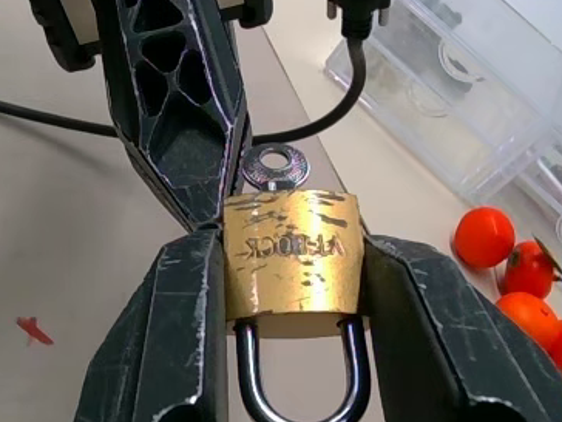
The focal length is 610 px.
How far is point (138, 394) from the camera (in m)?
0.06
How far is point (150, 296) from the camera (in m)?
0.08
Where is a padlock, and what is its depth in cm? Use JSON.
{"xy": [294, 258], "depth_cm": 9.9}
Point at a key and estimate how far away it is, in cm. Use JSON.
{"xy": [274, 167], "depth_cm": 11.6}
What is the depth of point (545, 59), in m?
0.56
